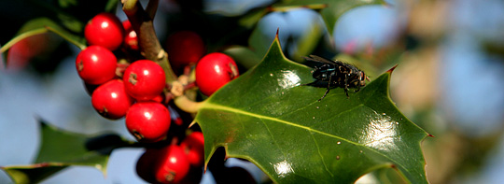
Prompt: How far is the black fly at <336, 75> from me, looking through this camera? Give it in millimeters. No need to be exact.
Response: Estimated at 107 millimetres.

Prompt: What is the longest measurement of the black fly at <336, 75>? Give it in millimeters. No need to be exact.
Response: About 11 millimetres, I think.

